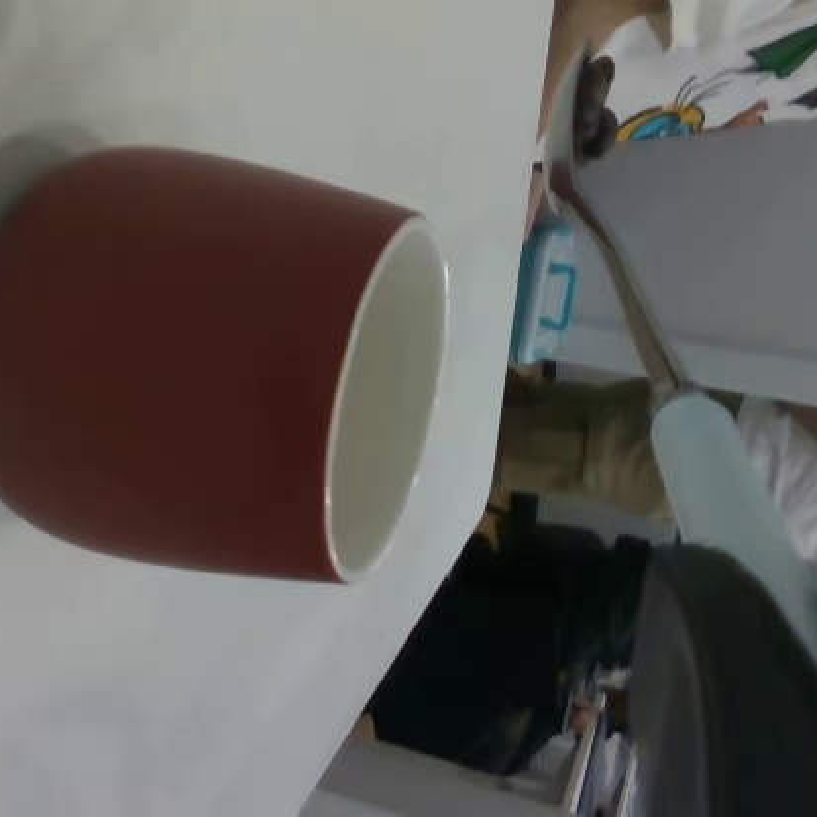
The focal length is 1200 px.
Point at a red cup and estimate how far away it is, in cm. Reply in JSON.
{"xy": [203, 336], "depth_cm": 22.7}
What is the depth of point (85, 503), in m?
0.245
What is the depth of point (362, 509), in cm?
27.3
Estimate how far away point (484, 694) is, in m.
2.529
